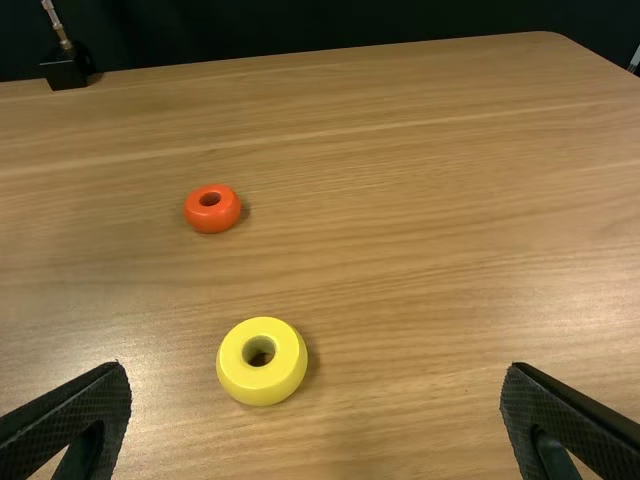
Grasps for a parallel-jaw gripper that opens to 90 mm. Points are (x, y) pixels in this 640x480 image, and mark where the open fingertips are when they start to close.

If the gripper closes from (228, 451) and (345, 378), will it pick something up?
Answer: No

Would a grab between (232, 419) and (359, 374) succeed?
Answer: No

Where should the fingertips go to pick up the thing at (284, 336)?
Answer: [[201, 389], [324, 349]]

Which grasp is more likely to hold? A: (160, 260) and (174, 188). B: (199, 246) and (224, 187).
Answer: B

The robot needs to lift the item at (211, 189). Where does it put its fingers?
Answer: [[173, 225], [254, 204]]

